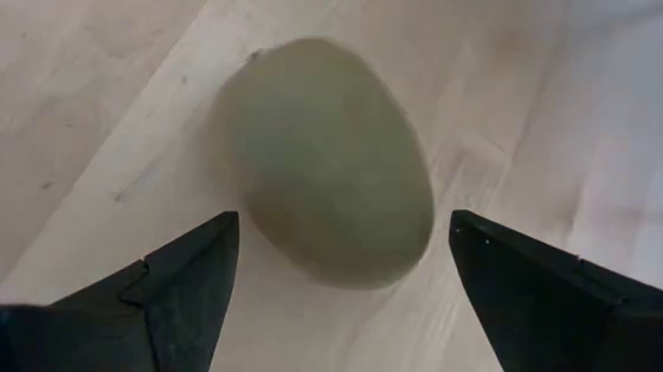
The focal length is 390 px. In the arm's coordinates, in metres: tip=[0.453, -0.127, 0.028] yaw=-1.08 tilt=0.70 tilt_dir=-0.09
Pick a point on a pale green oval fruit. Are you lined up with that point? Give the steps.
Pale green oval fruit: pixel (321, 147)
Spot straight below the gripper: (308, 227)
Gap right in the picture: about 0.003 m
Gap up in the picture: about 0.028 m
Picture right, in the arm's axes = (cos(yaw), sin(yaw)) = (cos(-1.08), sin(-1.08)) = (0.471, -0.882)
Picture up, in the arm's axes = (-sin(yaw), cos(yaw)) = (0.882, 0.471)
Move = gap right * picture right + gap up * picture up = 0.003 * (0.471, -0.882) + 0.028 * (0.882, 0.471) = (0.026, 0.011) m
New position = tip + move = (0.453, -0.127) + (0.026, 0.011) = (0.479, -0.116) m
Distance to move = sqrt(0.026^2 + 0.011^2) = 0.028 m
Lined up (within 0.02 m)? 0.028 >= 0.02, so no
